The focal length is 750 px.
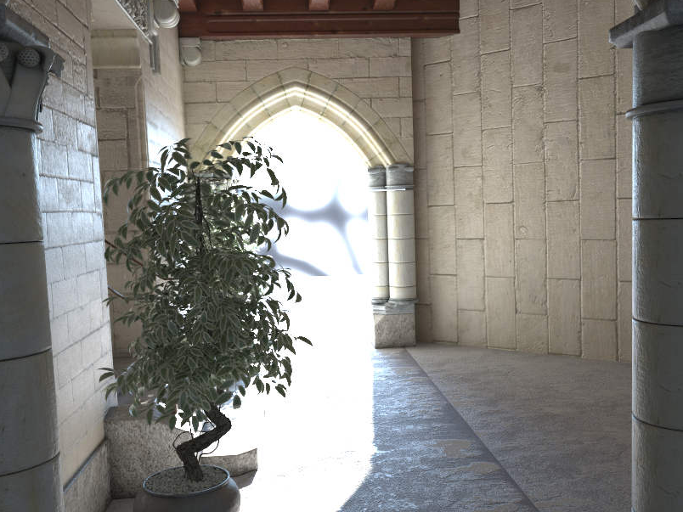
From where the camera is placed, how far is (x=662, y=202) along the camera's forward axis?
162cm

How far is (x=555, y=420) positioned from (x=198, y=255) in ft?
8.85

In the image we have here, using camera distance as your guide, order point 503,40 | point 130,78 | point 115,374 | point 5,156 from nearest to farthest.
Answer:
point 5,156 → point 115,374 → point 130,78 → point 503,40

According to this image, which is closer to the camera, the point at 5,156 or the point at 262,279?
the point at 5,156

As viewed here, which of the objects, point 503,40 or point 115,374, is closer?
point 115,374

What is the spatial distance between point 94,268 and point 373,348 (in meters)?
4.09

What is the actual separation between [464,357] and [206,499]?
4.21m

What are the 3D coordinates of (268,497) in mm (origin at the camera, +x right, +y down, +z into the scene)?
(-346, 1140, 3504)

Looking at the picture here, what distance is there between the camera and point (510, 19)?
22.0 feet

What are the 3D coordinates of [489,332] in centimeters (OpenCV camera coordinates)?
(140, 72, 703)

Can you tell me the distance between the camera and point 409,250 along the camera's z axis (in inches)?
285

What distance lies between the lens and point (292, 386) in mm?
5779

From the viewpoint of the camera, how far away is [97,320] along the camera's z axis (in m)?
3.54

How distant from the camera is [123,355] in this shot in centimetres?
510

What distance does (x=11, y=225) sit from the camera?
4.98 ft

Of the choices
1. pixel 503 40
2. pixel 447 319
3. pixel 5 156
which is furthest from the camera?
pixel 447 319

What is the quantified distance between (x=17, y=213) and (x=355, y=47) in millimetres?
5942

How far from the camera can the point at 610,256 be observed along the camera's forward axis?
623 cm

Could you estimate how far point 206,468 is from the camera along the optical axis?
118 inches

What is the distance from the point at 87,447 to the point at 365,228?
6.10 meters

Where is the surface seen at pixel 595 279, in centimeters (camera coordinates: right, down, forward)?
(216, 20, 633)

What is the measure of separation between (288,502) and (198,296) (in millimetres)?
1354

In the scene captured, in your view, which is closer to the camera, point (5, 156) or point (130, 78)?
point (5, 156)
